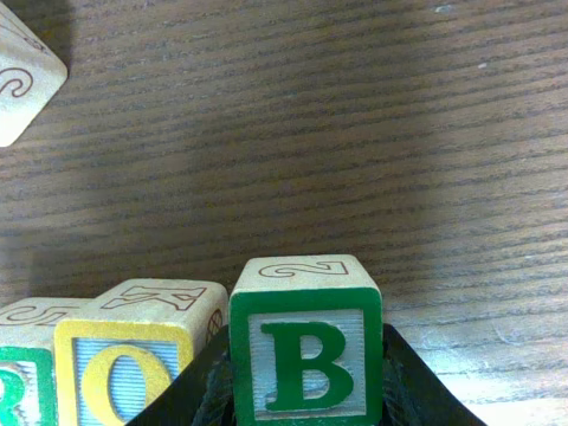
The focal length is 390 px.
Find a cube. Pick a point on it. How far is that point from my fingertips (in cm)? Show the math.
Where the fingertips would meet: pixel (295, 349), depth ≈ 9.5 cm
Cube: pixel (305, 297), depth ≈ 7.6 cm
Forward = object depth − fingertip depth = 7.6 − 9.5 = -1.9 cm
Right of the fingertips ≈ 0.2 cm
Down from the fingertips ≈ -1.7 cm
Distance = √(forward² + right² + down²) = √((-1.9)² + 0.2² + (-1.7)²) = 2.6 cm
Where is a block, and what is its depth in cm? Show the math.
Pixel: (129, 342)
Edges: (56, 352), (197, 352)
Span in pixels = 197 − 56 = 141 px
Actual span ≈ 3.0 cm
Depth = focal length × actual span ÷ span in pixels = 390 × 3.0 ÷ 141 = 8.3 cm
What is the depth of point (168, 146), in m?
0.104
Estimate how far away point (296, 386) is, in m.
0.077
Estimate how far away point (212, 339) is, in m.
0.087
